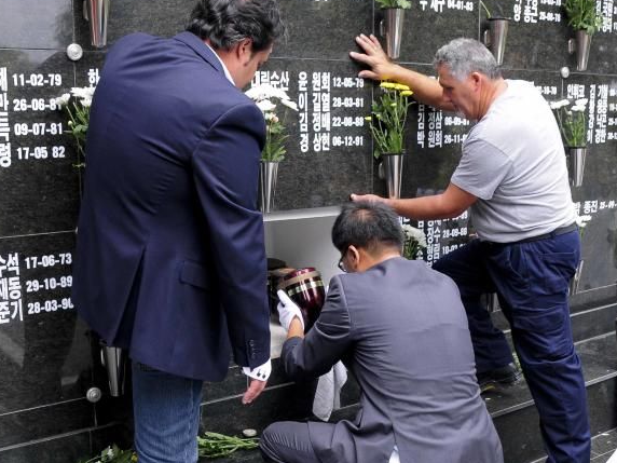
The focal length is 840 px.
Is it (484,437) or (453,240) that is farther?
(453,240)

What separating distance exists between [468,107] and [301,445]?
1543mm

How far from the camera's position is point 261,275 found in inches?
86.7

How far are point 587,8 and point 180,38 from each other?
2776 mm

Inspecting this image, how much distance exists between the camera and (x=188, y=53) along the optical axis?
2.27 m

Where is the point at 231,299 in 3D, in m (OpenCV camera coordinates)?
(-0.20, 0.18, 2.20)

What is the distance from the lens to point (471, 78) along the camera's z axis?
11.0 feet

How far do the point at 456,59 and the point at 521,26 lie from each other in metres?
1.07

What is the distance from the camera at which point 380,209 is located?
109 inches

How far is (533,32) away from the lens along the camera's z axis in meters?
4.28

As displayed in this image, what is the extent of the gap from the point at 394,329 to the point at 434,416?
0.30 meters

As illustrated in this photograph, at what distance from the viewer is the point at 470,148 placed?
325 centimetres

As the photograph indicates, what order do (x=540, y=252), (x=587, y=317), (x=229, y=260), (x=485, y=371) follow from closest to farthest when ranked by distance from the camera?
(x=229, y=260), (x=540, y=252), (x=485, y=371), (x=587, y=317)

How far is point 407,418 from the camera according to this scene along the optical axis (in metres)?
2.57

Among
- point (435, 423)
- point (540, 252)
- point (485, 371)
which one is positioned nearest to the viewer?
point (435, 423)

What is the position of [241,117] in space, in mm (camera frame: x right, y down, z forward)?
(-170, -288, 2113)

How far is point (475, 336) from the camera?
12.8 ft

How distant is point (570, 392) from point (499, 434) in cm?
43

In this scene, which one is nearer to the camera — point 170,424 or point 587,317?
point 170,424

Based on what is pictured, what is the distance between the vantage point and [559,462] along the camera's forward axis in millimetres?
3327

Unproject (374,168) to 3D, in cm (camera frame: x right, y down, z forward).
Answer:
(30, -28, 376)

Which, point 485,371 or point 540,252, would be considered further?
point 485,371

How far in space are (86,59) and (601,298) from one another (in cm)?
327
